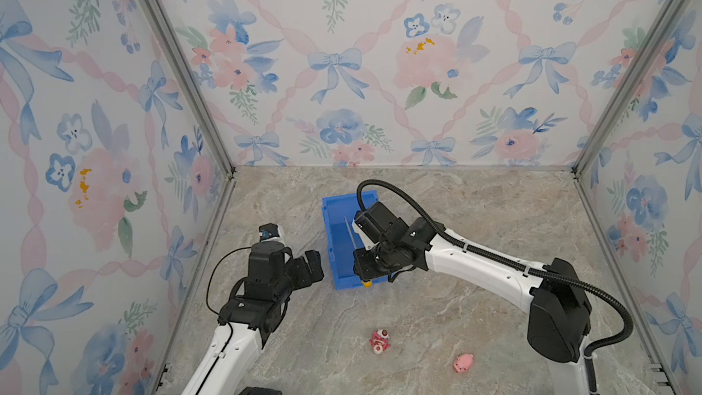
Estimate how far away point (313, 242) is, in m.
1.045
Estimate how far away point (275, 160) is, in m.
1.240
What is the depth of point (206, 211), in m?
1.142
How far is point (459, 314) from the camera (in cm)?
91.6
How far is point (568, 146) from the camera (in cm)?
119.5
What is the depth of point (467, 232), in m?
1.070
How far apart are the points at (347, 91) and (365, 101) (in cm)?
6.1
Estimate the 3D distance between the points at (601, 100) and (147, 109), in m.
1.188
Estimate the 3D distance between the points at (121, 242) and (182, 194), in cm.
28.2
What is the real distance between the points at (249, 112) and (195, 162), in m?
0.213
